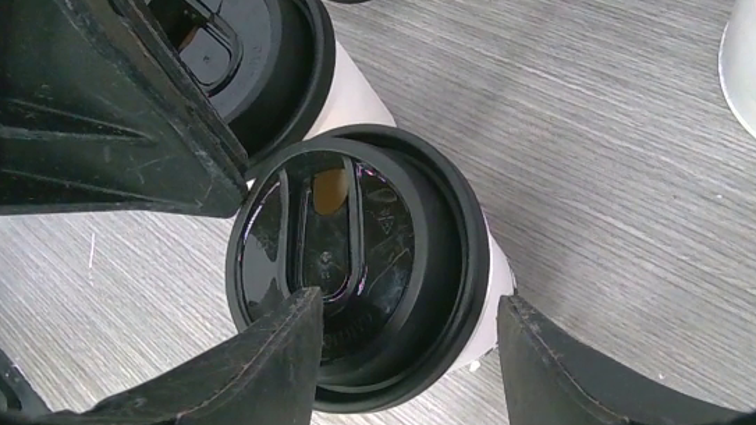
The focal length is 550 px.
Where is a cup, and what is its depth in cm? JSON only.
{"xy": [361, 213], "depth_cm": 15.6}
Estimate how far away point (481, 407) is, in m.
0.258
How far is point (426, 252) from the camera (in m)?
0.145
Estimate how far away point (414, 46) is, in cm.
30.8
